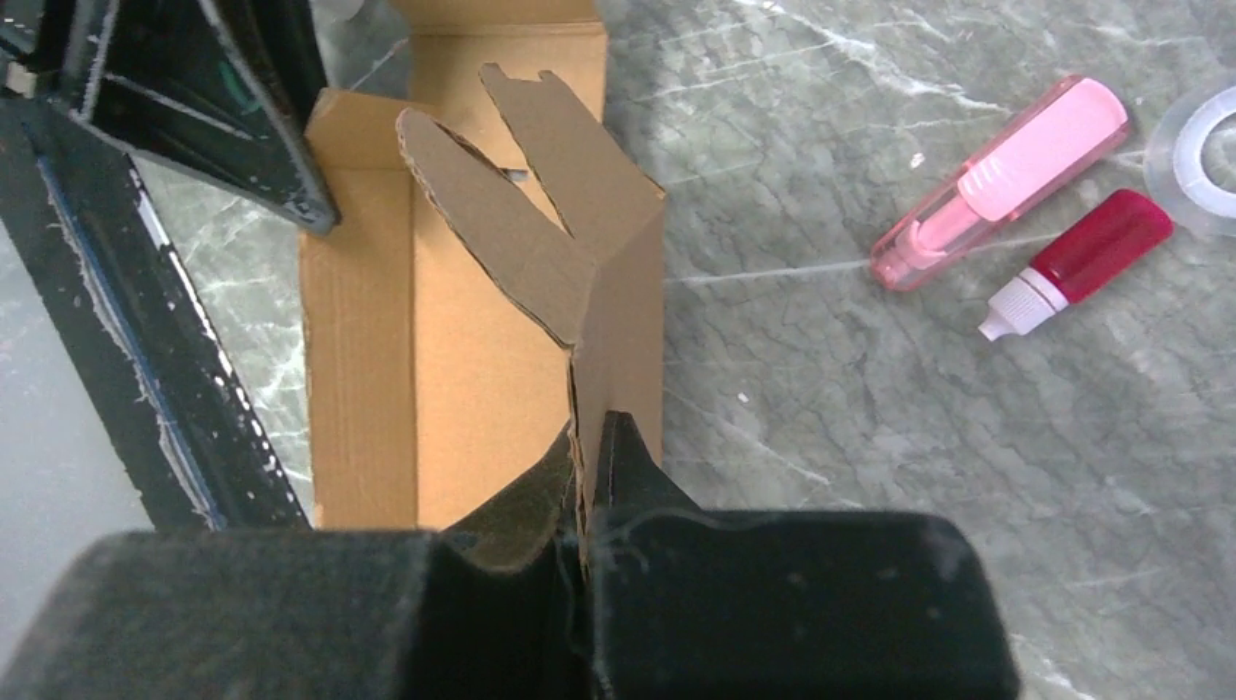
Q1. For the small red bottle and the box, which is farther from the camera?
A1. The box

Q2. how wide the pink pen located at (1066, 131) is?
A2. About 2.4 cm

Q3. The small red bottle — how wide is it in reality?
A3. About 1.9 cm

